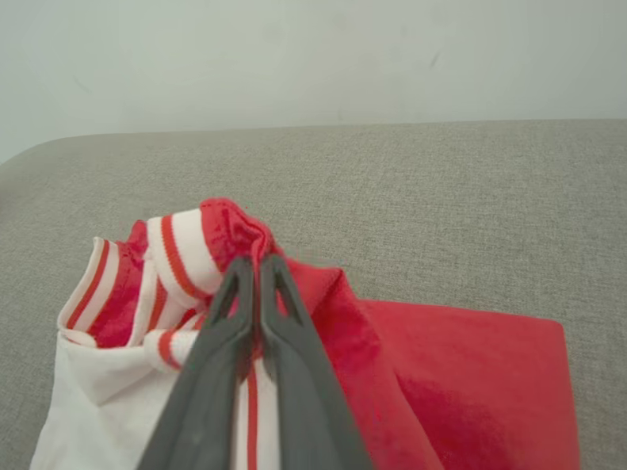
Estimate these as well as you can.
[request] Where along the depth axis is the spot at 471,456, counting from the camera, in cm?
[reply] Approximately 14 cm
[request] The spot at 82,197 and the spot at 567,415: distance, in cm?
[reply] Approximately 38 cm
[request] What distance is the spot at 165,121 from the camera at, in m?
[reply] Approximately 0.64 m
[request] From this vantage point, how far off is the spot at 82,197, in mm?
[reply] Approximately 347 mm
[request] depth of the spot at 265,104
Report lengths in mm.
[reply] Approximately 556 mm
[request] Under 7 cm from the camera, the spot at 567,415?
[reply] No
